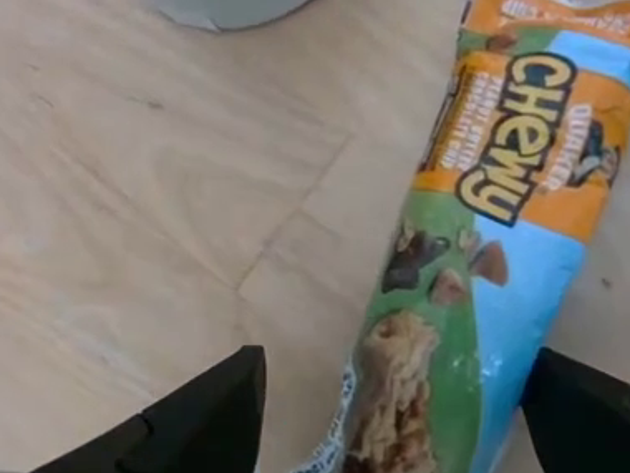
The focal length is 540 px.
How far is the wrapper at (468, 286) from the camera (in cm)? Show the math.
Real span ≈ 3.2 cm
Edges: (389, 253), (551, 321)
Span in the image = √((551 - 389)² + (321 - 253)²) = 176 px
Depth = focal length · real span / span in the image = 540 · 3.2 / 176 = 9.8 cm
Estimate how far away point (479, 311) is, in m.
0.10
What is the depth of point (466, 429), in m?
0.10
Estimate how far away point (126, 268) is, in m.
0.14
